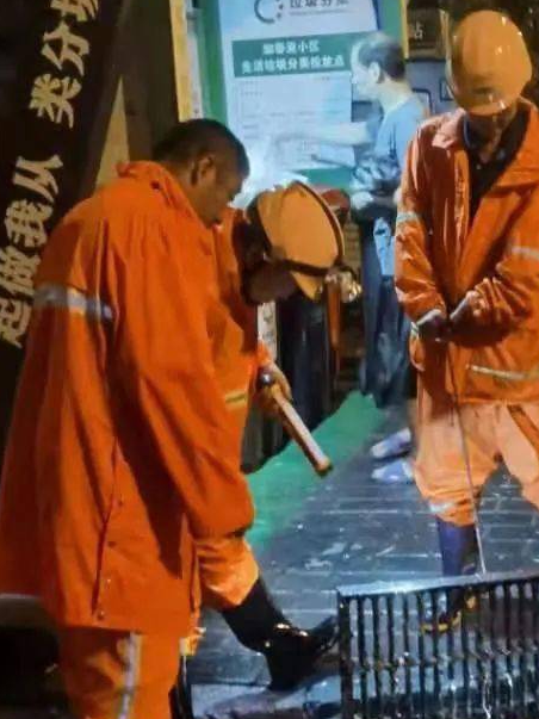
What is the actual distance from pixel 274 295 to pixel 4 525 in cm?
98

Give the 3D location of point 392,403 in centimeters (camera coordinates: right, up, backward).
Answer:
(69, -24, -756)

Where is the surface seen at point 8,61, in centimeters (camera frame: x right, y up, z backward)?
(-90, 104, -475)

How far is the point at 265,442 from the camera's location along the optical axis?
6357 mm

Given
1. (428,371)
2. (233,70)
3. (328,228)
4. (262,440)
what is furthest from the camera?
(233,70)

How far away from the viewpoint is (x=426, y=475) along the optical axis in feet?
15.4

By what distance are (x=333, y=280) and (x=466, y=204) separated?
4.99ft

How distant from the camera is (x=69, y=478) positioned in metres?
3.15

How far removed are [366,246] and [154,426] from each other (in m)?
4.18

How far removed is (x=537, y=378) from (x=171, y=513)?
1698 mm

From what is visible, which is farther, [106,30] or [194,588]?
[106,30]

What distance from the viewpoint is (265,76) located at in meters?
7.63

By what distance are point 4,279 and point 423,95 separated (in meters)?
5.43

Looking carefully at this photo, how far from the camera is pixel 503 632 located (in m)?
4.16

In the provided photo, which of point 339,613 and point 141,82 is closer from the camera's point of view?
point 339,613

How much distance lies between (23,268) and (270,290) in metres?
0.90

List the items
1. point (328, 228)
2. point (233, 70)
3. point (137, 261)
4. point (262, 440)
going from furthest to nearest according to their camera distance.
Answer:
point (233, 70)
point (262, 440)
point (328, 228)
point (137, 261)

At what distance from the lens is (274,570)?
5456mm

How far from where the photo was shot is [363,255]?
287 inches

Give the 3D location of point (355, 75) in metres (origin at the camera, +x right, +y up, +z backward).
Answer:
(0.44, 1.44, -6.80)

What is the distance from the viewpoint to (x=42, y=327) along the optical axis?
3.21 metres

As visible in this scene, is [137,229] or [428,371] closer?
[137,229]

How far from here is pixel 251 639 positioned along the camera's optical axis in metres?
4.49
